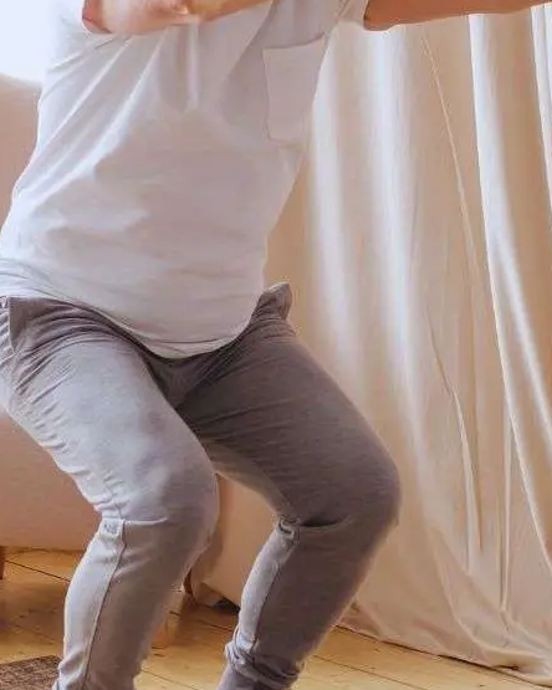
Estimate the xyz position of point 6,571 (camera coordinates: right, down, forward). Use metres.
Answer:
(-0.57, 0.48, 3.49)

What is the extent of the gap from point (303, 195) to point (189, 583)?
31.5 inches

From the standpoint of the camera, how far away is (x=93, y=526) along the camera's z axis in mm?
2849

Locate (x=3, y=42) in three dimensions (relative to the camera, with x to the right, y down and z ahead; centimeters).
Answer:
(-65, -72, 387)

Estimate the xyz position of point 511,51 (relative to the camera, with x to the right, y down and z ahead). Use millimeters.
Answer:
(385, -479, 2646)

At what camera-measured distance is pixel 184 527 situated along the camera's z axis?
1.84 meters

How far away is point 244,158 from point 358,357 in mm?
1037

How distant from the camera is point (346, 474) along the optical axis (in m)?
2.03

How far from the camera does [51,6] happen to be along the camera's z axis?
194 centimetres

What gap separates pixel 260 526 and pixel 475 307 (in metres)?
0.62

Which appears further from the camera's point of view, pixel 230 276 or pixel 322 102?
pixel 322 102

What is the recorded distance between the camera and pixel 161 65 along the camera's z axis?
195 cm

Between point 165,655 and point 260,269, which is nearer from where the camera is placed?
point 260,269

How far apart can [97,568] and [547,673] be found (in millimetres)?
1071

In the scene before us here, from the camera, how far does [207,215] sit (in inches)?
78.1

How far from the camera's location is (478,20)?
2.63m

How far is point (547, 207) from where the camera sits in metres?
2.67

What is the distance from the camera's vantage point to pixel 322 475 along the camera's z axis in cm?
203

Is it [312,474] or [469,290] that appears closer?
[312,474]

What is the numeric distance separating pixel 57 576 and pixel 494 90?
1.45 m

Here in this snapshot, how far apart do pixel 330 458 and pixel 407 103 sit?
991 mm
